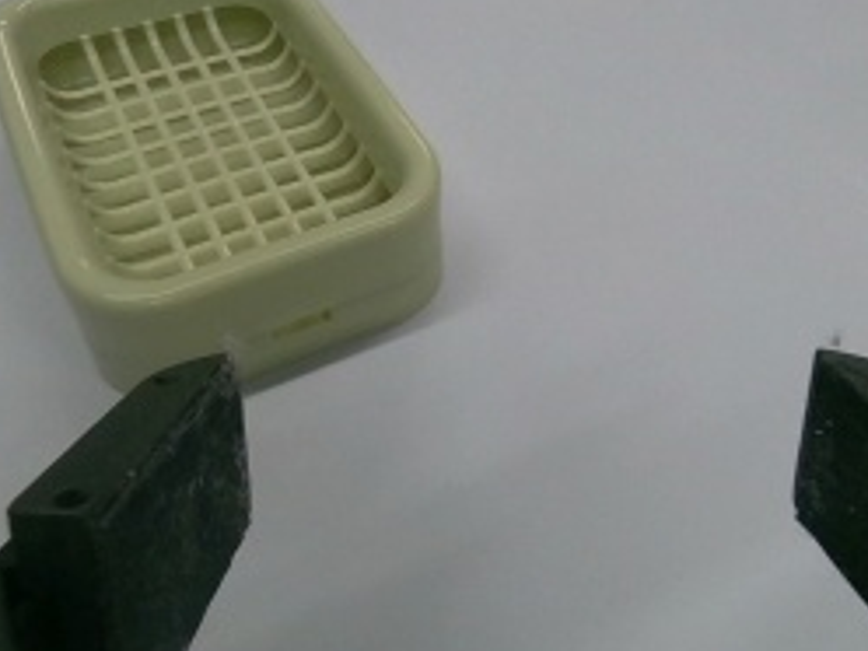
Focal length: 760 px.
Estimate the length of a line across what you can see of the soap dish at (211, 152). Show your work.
True span ~ 8.3 cm
Opposite edges: (41, 224), (390, 98)
Span in pixels = sqrt((390 - 41)**2 + (224 - 98)**2) = 371 px
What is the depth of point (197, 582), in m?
0.083
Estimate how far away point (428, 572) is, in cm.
15.1
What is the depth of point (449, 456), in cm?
16.6
